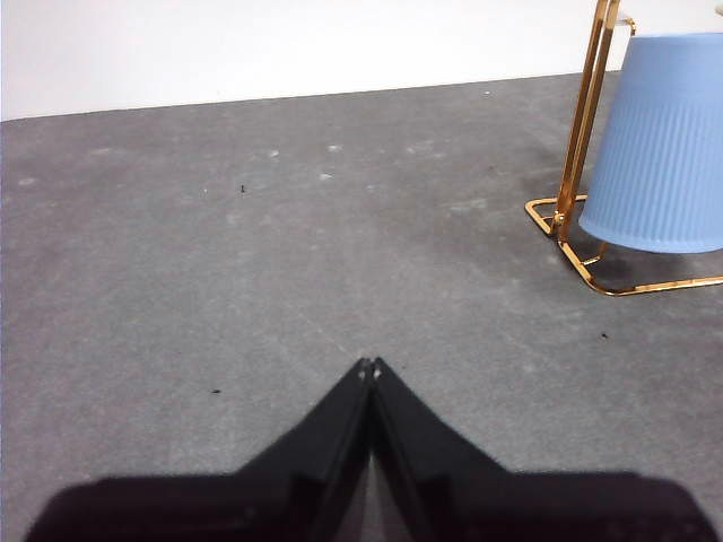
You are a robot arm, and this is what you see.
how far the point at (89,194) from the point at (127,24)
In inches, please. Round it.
11 inches
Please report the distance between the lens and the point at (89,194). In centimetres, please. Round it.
46 centimetres
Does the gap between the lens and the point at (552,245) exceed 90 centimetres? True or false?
False
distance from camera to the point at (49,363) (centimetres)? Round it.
29 centimetres
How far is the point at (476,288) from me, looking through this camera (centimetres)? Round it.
34 centimetres
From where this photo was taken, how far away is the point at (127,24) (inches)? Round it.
24 inches
